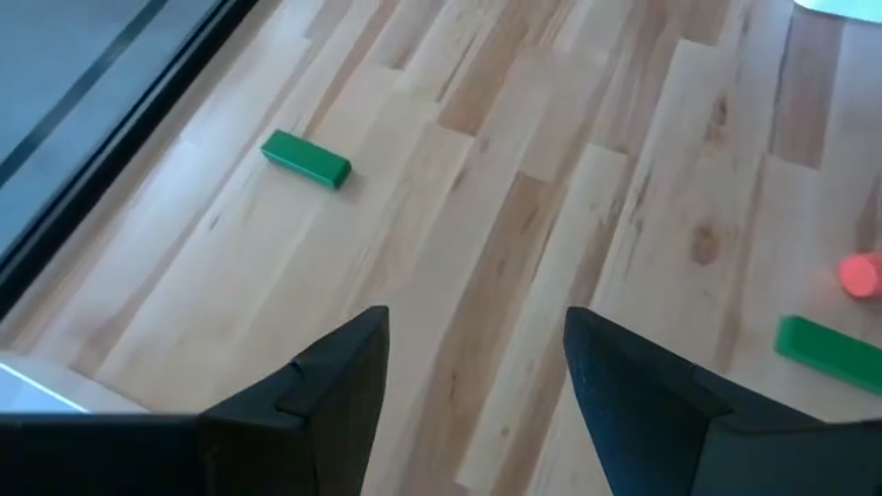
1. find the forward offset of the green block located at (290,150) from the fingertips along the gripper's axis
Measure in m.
That'd be 0.282 m.
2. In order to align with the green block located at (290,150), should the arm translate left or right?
Should be left.
